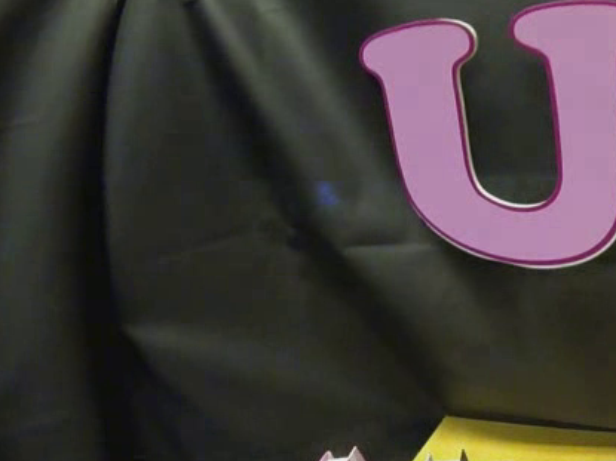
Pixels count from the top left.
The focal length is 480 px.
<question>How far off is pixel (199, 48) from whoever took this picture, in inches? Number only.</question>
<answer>21.0</answer>
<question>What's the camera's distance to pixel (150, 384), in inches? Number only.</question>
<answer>24.2</answer>
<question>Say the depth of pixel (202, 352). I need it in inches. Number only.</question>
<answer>24.9</answer>
